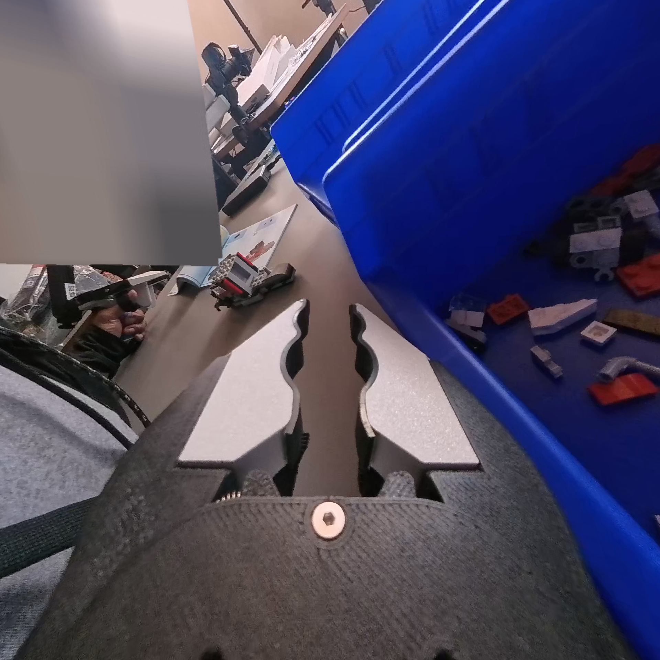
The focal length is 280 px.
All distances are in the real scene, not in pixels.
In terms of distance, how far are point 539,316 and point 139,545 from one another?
159mm

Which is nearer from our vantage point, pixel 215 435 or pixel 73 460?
pixel 215 435

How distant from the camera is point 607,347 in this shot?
114 mm

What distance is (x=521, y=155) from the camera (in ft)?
0.42

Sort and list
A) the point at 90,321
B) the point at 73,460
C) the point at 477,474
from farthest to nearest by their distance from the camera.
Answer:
1. the point at 90,321
2. the point at 73,460
3. the point at 477,474

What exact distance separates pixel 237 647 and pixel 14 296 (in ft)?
6.70

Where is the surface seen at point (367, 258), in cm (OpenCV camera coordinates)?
(2.0, -3.7, 14.5)

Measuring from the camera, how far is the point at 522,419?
3.11 inches

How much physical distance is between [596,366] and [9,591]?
11.71 inches

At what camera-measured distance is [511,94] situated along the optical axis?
11.4cm

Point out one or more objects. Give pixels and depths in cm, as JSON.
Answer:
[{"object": "blue bin", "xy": [446, 221], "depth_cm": 14.1}]

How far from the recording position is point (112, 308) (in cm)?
53.2

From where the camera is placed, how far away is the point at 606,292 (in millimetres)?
124

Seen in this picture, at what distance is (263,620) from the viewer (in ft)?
0.13

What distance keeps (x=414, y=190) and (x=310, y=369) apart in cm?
14.2

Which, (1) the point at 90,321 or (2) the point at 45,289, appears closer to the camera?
(1) the point at 90,321

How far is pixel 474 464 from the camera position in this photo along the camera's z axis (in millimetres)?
65

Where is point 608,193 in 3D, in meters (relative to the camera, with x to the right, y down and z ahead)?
(0.140, -0.068, 0.139)
